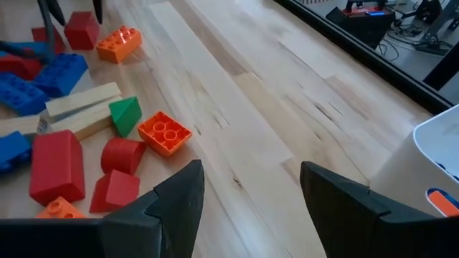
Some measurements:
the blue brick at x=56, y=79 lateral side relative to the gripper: left
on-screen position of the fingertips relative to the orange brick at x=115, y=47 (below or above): below
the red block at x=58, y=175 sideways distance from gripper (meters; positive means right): -0.15
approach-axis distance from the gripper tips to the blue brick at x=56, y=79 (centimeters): 18
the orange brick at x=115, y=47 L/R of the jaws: left
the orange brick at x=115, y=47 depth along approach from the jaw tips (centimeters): 25
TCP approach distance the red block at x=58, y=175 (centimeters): 7
